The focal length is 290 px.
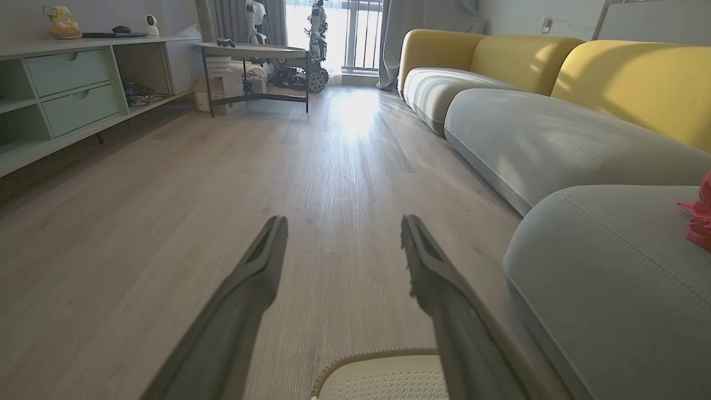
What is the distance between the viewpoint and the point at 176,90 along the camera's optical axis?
1778 millimetres

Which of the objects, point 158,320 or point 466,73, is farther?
point 466,73

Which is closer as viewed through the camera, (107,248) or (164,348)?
(164,348)

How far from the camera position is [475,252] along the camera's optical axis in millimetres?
899

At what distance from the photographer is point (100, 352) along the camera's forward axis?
1.802ft

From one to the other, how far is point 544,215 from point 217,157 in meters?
1.362

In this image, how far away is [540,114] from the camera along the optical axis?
1.061 metres

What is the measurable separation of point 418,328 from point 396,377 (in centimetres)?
22.4

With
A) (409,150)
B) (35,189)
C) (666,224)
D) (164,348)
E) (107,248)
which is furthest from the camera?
(409,150)

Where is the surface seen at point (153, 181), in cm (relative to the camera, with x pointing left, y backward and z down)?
(82.6, -115.2, -7.5)

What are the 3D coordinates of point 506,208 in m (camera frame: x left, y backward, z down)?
(-0.600, -1.151, 0.034)

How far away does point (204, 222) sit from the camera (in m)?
0.943

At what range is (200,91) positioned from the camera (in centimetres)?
193.9

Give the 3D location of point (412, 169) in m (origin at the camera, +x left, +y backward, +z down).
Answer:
(-0.279, -1.417, -0.151)

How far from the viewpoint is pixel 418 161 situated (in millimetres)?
1518

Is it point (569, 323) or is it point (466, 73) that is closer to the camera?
point (569, 323)

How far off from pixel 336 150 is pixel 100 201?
1039 millimetres

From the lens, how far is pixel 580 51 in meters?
1.443

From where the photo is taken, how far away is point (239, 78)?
2103mm

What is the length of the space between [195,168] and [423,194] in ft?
3.323

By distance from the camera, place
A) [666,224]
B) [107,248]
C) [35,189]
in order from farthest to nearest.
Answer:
[35,189] > [107,248] > [666,224]

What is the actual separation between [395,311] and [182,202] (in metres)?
0.840

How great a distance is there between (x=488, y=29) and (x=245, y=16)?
2511 millimetres
